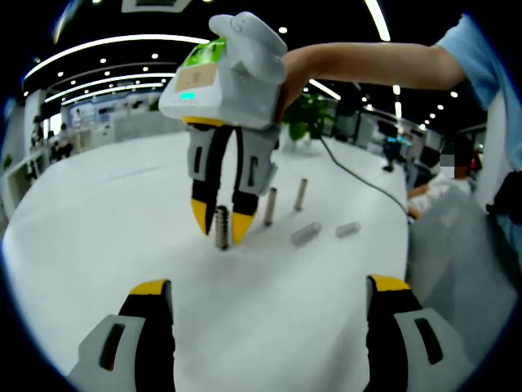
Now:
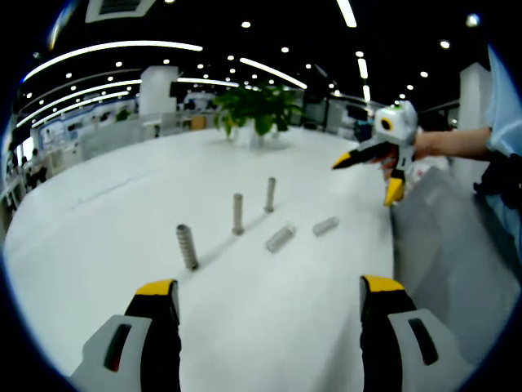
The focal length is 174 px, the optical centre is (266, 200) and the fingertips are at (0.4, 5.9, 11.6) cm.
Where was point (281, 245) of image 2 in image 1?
[305, 241]
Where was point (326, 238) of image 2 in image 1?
[347, 241]
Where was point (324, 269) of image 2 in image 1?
[342, 269]
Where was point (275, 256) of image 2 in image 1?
[298, 251]
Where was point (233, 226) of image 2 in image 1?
[264, 217]
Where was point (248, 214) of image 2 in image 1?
[278, 209]
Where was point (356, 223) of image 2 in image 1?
[376, 230]
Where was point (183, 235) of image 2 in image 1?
[222, 215]
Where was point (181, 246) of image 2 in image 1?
[218, 224]
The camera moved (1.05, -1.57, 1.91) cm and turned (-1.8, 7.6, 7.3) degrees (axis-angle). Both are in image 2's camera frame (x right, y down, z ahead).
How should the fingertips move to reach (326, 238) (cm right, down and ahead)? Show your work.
Match in image 1: (347, 241)
Lens distortion: small
With the camera's turn undone = (347, 241) rotated by (1.8, -7.6, -7.3) degrees = (324, 225)
Disparity in y = 225 - 238 = -13 px
Pixels from centre = 225 - 200 = 25 px
Depth = (focal length × move down - pixels from centre × move ahead) / disparity = (174 × (-1.57) - 25 × 1.91) / (-13) = (-273.18 - 47.75) / (-13) = -320.93 / (-13) = 24.7 cm
Right of the camera ≈ 9.2 cm
Down from the camera ≈ 5.9 cm
From the fingertips = (right, down, depth) - fingertips = (9.2, 5.9, 24.7) - (0.4, 5.9, 11.6) = (8.8, 0.0, 13.1) cm
Would closing now pinch that exact spot? no
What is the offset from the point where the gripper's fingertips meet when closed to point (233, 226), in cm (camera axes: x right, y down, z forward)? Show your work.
Match in image 1: (264, 217)
Lens distortion: small
With the camera's turn undone = (264, 217) rotated by (1.8, -7.6, -7.3) degrees = (243, 213)
Disparity in y = 213 - 226 = -13 px
Pixels from centre = 213 - 200 = 13 px
Depth = (focal length × move down - pixels from centre × move ahead) / disparity = (174 × (-1.57) - 13 × 1.91) / (-13) = (-273.18 - 24.83) / (-13) = -298.01 / (-13) = 22.9 cm
Right of the camera ≈ -4.4 cm
Down from the camera ≈ 3.6 cm
From the fingertips = (right, down, depth) - fingertips = (-4.4, 3.6, 22.9) - (0.4, 5.9, 11.6) = (-4.8, -2.3, 11.3) cm
Would closing now pinch that exact spot? no
